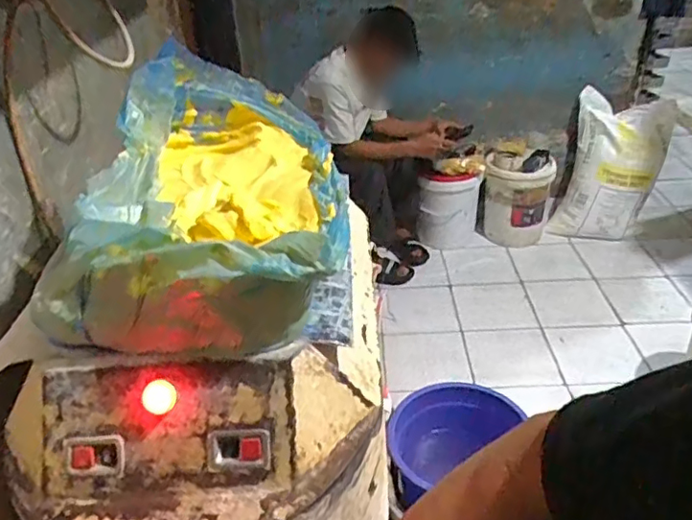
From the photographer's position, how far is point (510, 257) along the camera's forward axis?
2.479 meters

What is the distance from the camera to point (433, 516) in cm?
37.0

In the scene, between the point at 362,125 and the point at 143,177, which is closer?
the point at 143,177

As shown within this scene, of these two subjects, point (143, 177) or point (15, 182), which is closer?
point (143, 177)

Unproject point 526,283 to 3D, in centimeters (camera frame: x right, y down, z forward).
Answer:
(71.2, 9.3, 232.5)

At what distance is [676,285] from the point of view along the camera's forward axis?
7.426 ft

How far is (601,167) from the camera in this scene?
2385 millimetres

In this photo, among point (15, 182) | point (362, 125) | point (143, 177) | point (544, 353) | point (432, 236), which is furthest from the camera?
point (432, 236)

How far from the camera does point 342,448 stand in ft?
1.843

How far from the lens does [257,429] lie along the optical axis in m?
0.530

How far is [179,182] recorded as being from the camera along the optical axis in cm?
69.6

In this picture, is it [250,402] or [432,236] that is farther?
[432,236]

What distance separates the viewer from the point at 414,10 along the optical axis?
2.098 metres

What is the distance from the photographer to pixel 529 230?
2.487m

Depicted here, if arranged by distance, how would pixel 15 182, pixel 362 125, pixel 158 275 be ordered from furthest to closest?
pixel 362 125
pixel 15 182
pixel 158 275

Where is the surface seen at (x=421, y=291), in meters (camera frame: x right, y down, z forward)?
(0.284, 0.118, 2.227)

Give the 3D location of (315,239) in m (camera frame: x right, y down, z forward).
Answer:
(-0.026, -0.018, 0.501)

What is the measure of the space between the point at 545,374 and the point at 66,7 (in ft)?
5.445

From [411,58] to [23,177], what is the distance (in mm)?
1671

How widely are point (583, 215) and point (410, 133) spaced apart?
0.817m

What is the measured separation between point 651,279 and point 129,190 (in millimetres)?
2204

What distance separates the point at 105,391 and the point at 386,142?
1.782 metres

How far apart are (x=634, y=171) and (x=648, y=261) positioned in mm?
390
